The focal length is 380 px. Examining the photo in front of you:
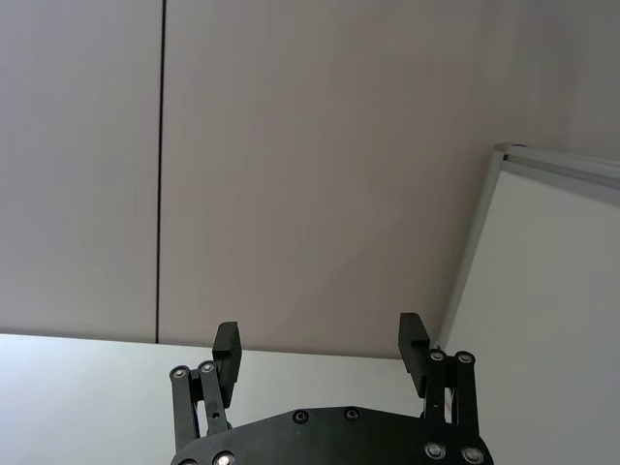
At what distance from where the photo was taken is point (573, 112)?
49.6cm

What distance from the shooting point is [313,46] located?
0.452 meters

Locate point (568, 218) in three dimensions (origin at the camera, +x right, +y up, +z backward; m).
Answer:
(0.251, 0.014, -0.365)

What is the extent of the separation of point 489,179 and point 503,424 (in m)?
0.292

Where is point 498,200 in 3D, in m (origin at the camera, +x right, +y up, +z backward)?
(0.238, 0.041, -0.474)

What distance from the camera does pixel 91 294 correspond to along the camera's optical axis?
0.545m

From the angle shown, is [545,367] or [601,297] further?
[545,367]

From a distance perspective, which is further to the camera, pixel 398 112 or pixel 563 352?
pixel 398 112

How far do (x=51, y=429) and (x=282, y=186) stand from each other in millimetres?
382

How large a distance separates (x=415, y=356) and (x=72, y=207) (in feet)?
1.648

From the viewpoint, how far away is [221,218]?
520mm

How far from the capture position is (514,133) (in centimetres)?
50.0

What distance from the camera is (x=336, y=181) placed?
0.512 meters

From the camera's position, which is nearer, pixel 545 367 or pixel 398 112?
pixel 545 367

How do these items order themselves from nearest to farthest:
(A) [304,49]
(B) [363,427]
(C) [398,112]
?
(B) [363,427], (A) [304,49], (C) [398,112]

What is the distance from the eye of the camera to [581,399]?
12.93 inches

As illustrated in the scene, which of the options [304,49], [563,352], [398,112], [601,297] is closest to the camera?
[601,297]

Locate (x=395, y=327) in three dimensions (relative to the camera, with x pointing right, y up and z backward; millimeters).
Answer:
(138, -150, -601)

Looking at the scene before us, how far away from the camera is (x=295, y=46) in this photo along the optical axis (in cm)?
45.1

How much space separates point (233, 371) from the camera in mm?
155

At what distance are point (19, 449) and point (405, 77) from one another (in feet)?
1.936

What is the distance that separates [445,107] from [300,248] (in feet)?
0.876

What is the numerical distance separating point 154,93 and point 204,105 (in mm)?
61
